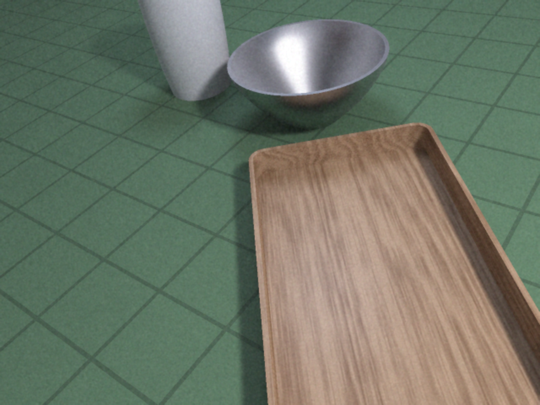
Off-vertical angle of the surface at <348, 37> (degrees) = 25
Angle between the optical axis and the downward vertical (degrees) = 49
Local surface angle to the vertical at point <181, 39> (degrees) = 2
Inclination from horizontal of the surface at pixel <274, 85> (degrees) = 49
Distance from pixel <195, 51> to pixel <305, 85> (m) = 0.096
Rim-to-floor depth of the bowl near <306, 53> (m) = 0.048
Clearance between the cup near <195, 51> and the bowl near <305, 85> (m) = 0.034
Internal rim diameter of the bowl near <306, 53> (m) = 0.113
